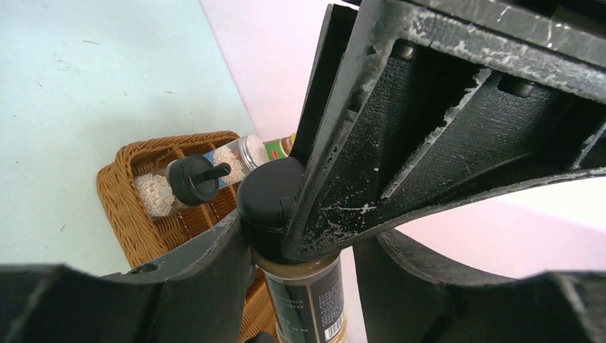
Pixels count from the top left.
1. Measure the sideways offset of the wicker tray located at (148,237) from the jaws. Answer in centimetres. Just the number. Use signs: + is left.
18.1
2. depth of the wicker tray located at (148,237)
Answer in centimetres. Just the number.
35.6
